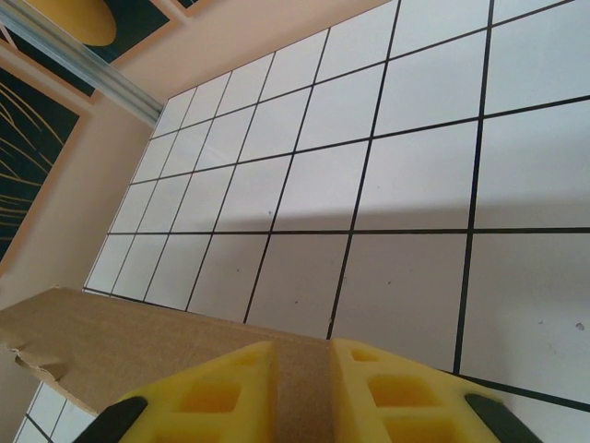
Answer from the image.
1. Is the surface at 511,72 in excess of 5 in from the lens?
yes
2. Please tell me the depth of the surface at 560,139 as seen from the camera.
9.8 in, roughly.
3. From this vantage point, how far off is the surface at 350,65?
Approximately 16.7 in.
